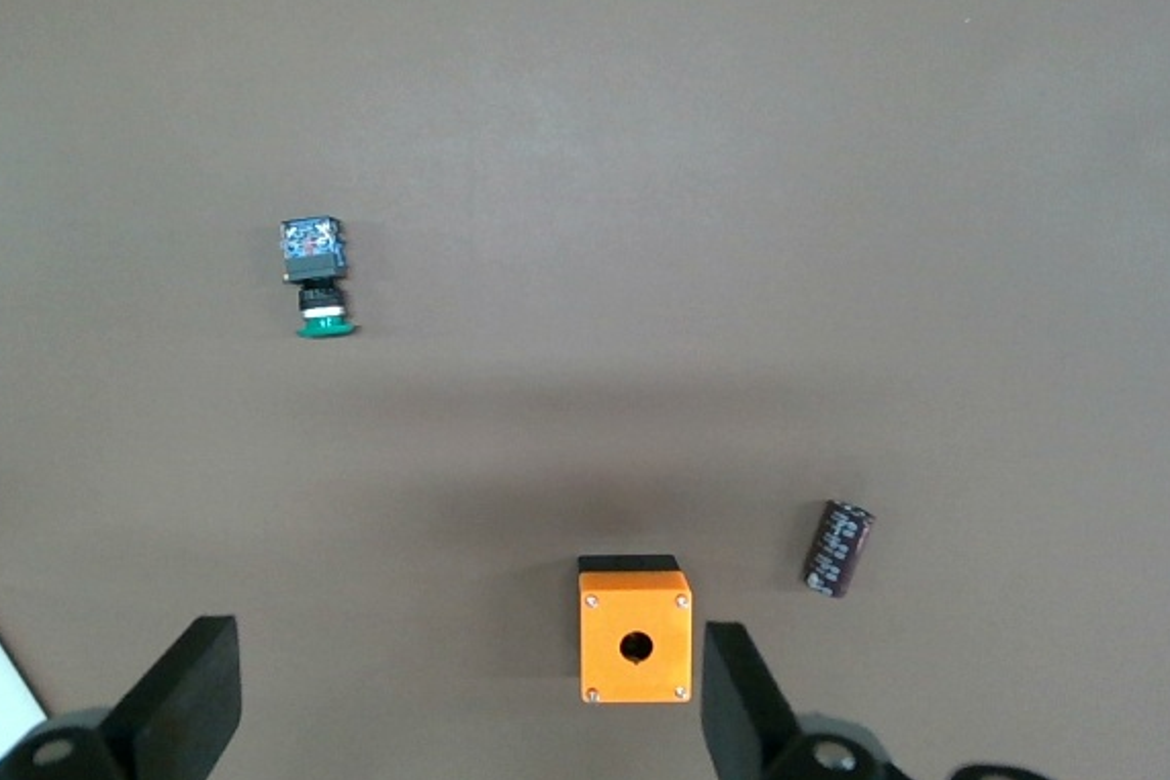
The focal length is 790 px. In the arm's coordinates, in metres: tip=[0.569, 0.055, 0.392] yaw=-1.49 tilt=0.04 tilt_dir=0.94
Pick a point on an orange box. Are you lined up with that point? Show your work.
Orange box: at (637, 600)
Going straight down, the gripper lands at: (525, 386)
Gap right in the picture ≈ 0.072 m
Gap up in the picture ≈ -0.133 m
Picture right, in the arm's axes = (cos(yaw), sin(yaw)) = (cos(-1.49), sin(-1.49)) = (0.081, -0.997)
Picture up, in the arm's axes = (-sin(yaw), cos(yaw)) = (0.997, 0.081)
Move = gap right × picture right + gap up × picture up = 0.072 × (0.081, -0.997) + (-0.133) × (0.997, 0.081) = (-0.127, -0.083) m
New position = tip + move = (0.569, 0.055) + (-0.127, -0.083) = (0.442, -0.028) m
Distance to move = √((-0.127)² + (-0.083)²) = 0.152 m
Lined up (within 0.02 m)? 0.152 ≥ 0.02, so no
